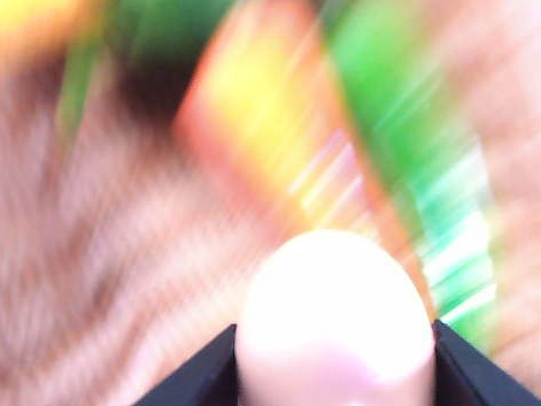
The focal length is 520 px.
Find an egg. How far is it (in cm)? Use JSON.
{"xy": [335, 342], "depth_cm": 8.6}
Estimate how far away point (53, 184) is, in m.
0.191
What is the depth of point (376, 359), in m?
0.086
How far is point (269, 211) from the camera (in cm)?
19.1
